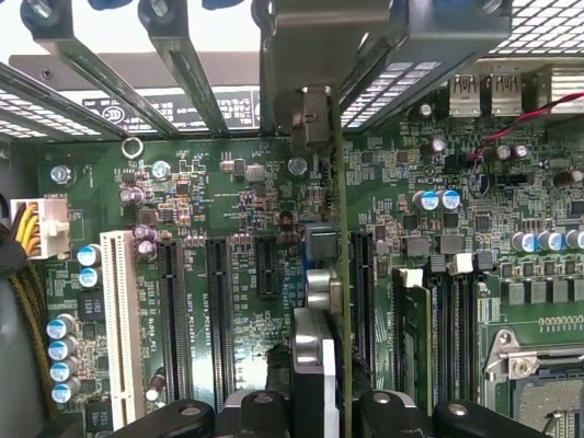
the surface at (397, 209) camera range: 191 mm
the surface at (467, 122) or the surface at (420, 52) farther away: the surface at (467, 122)
lens-to-surface at (491, 0) distance: 79 mm
depth at the surface at (225, 142): 186 mm
nearest pick (the surface at (79, 377), the surface at (491, 437)): the surface at (491, 437)
